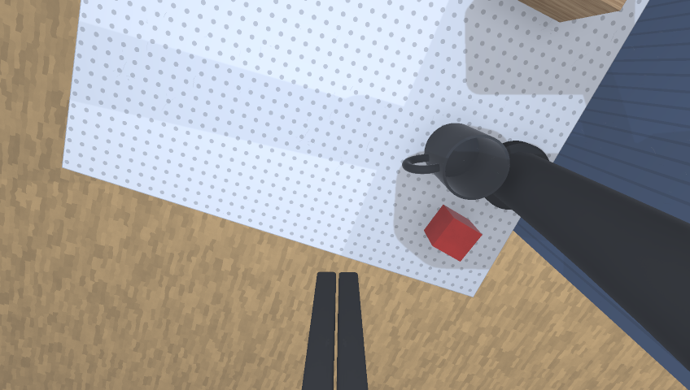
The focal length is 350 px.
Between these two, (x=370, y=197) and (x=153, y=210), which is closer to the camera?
(x=370, y=197)

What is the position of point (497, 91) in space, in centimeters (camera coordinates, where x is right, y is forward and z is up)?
(18.7, 43.1, 12.7)

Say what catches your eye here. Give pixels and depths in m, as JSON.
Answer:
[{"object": "block", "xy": [451, 233], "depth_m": 0.445}, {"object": "mug", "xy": [465, 163], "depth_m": 0.457}]

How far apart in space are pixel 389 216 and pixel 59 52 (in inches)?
47.53

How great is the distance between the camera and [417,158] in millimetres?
431

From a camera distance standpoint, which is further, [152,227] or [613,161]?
[152,227]

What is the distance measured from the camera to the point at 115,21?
15.39 inches

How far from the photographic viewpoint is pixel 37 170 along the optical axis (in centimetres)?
120.4

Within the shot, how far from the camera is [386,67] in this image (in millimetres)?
417

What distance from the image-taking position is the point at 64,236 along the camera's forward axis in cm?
129.3

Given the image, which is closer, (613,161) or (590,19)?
(590,19)

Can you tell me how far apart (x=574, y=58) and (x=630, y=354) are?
1.777m

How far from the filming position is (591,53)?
41.9 centimetres

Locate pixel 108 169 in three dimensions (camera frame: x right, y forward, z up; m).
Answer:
(-0.302, 0.448, 0.033)

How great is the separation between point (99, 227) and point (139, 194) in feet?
0.687

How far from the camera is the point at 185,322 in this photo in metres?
1.441

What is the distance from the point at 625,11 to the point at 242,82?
452 millimetres

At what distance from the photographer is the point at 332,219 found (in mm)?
483
